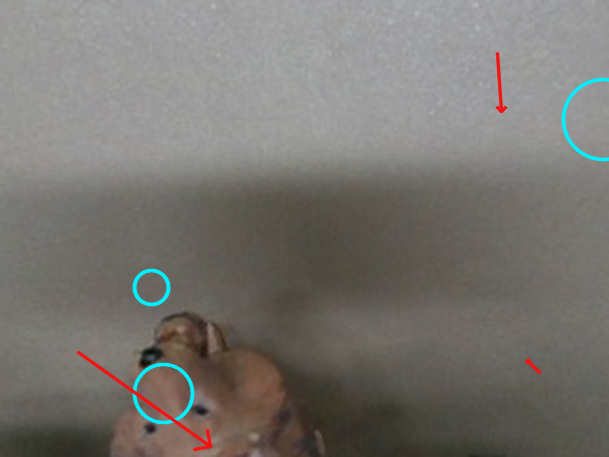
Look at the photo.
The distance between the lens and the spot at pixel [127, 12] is 20 centimeters.
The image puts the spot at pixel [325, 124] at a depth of 20 centimeters.
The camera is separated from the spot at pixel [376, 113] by 20 centimeters.
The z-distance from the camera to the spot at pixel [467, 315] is 21 centimeters.
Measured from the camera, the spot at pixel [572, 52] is 20 centimeters away.
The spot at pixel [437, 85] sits 20 centimeters from the camera.
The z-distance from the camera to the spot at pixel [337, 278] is 21 centimeters.
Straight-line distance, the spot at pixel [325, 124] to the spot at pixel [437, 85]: 3 centimeters.
